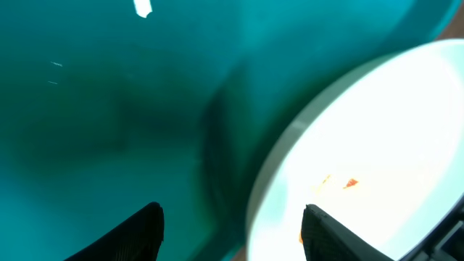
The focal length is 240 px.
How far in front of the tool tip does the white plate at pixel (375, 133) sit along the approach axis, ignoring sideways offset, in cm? 6.2 cm
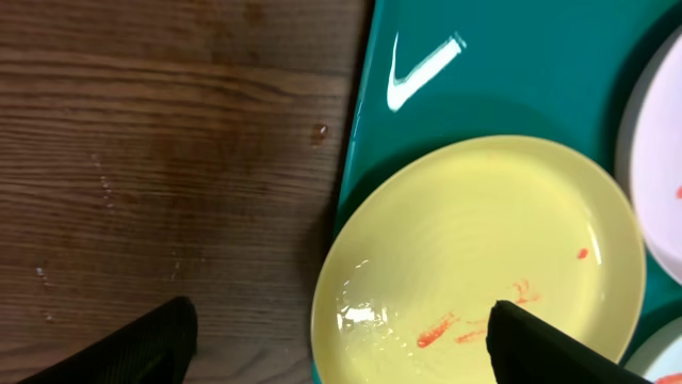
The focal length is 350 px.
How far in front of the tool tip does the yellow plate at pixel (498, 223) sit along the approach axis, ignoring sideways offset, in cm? 9.7 cm
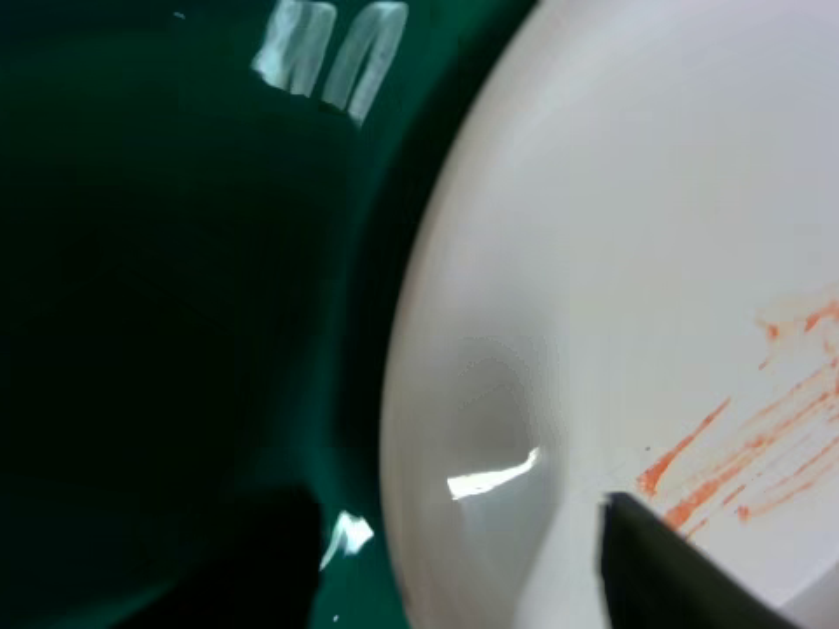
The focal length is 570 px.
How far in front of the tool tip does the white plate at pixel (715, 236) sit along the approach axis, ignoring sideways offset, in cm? 3.5 cm
